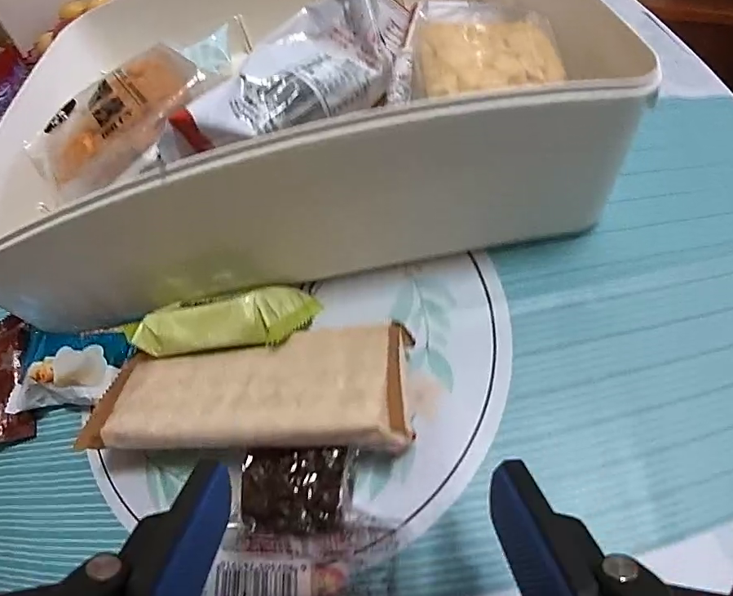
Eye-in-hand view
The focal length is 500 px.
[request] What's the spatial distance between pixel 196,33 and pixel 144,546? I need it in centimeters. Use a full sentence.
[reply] A straight line from pixel 196,33 to pixel 144,546 would be 35.8 centimeters long.
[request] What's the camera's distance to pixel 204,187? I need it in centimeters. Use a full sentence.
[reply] By my estimate, pixel 204,187 is 15.2 centimeters from the camera.
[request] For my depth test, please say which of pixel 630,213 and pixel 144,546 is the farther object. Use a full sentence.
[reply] Between pixel 630,213 and pixel 144,546, the one lying at greater depth is pixel 630,213.
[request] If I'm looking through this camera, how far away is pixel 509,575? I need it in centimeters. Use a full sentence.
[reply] The image puts pixel 509,575 at a depth of 14.7 centimeters.
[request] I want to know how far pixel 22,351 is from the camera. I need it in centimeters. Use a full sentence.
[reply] Pixel 22,351 lies at roughly 22.7 centimeters from the camera.
